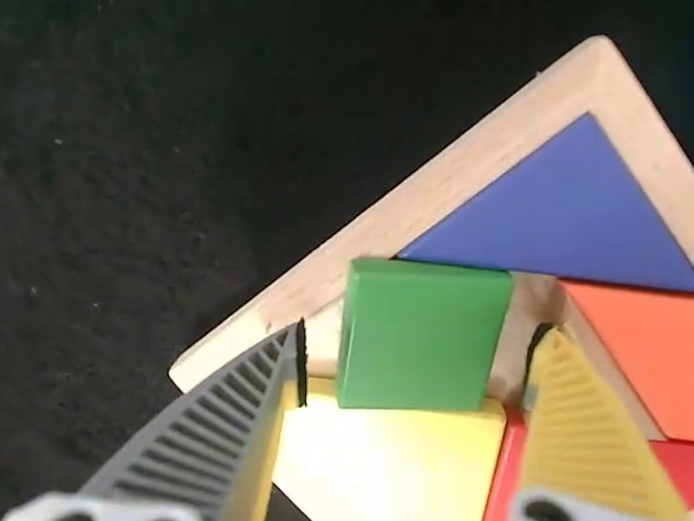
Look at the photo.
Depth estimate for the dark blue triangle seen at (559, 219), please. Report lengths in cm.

about 11.8 cm

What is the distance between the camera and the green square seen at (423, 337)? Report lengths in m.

about 0.121 m

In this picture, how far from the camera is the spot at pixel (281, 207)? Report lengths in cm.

about 12.1 cm

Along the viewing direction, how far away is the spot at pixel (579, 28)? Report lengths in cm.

about 10.9 cm

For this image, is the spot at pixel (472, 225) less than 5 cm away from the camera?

no

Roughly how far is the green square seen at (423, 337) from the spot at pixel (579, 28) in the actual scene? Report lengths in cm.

about 7.1 cm

